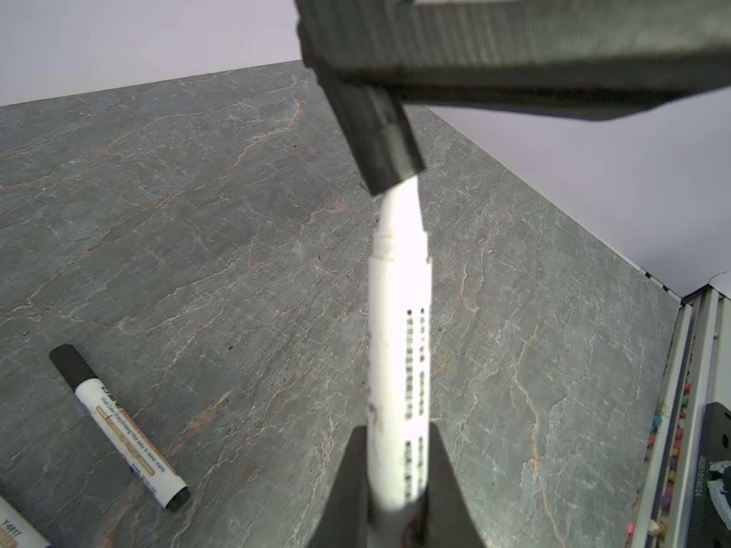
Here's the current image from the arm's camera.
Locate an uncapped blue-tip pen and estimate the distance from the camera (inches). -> I'd need a view that shows the uncapped blue-tip pen, and this one doesn't.
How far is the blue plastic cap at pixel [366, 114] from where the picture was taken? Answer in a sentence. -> There isn't a blue plastic cap in this view.
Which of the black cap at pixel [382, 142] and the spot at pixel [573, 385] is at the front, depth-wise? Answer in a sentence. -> That's the black cap at pixel [382, 142].
